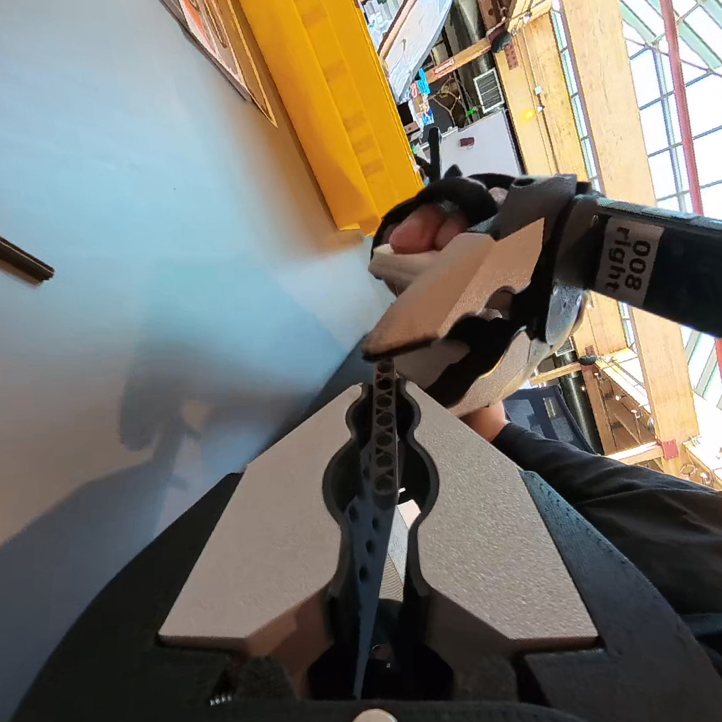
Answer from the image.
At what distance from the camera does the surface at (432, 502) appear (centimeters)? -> 8 cm.
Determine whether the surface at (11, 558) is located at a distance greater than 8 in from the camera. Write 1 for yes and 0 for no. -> 0
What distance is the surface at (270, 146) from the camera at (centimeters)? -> 42 cm.
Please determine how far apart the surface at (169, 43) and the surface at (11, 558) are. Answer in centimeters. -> 31 cm.
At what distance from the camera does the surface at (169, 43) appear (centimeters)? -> 31 cm.
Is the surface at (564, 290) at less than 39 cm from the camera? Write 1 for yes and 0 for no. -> 1
